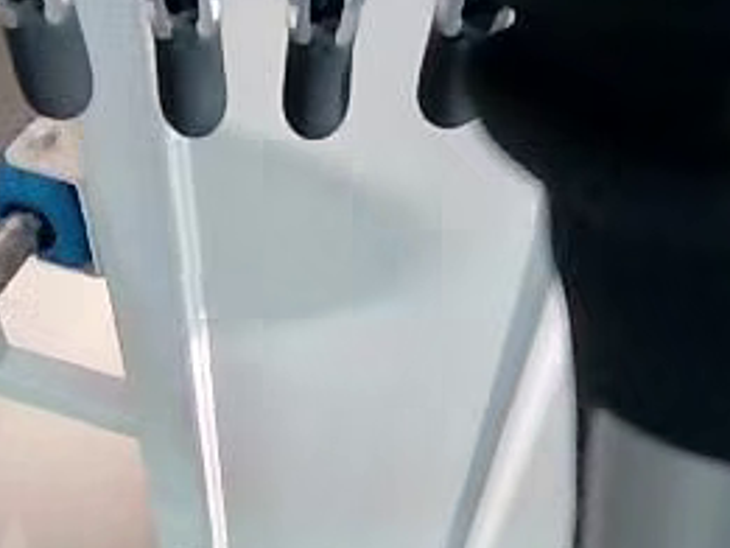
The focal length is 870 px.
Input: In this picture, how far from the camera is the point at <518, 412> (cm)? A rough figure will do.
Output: ~30 cm
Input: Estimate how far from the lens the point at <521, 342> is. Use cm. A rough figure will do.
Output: ~28 cm
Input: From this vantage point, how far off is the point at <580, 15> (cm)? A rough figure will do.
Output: ~6 cm
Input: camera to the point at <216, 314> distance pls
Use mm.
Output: ~328 mm
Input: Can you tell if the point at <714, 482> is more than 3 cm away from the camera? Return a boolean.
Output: true
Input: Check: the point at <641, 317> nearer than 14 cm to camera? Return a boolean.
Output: true
